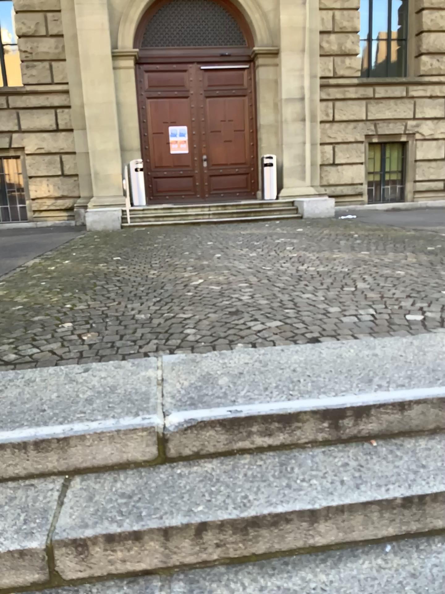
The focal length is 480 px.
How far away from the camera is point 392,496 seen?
4.85 feet

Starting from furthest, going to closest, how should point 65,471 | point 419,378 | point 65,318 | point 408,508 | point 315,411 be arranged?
point 65,318
point 419,378
point 315,411
point 65,471
point 408,508

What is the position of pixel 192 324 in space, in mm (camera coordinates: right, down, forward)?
(-174, 204, 2887)

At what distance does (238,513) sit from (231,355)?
3.20ft

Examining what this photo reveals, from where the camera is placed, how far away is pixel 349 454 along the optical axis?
5.53 feet

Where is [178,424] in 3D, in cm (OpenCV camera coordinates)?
(-15, 48, 173)

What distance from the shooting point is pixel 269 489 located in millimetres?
1521

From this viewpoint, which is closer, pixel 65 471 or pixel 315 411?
pixel 65 471

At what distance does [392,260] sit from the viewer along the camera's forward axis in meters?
4.50

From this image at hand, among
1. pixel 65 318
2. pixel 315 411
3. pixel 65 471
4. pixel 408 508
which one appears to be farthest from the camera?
pixel 65 318

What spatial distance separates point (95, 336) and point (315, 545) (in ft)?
5.57

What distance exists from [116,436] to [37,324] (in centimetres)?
162

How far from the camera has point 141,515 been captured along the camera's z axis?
1442mm

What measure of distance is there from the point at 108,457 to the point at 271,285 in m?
2.37

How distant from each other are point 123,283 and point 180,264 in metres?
0.82

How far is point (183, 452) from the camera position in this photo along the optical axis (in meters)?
1.72

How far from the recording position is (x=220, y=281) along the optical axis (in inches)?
161

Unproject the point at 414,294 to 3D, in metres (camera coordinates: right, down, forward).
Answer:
(1.31, 0.03, 3.29)

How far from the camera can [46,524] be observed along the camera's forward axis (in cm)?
142

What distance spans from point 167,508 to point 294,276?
113 inches

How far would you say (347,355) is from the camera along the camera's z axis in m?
2.27

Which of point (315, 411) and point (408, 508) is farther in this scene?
point (315, 411)

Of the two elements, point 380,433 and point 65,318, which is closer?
point 380,433
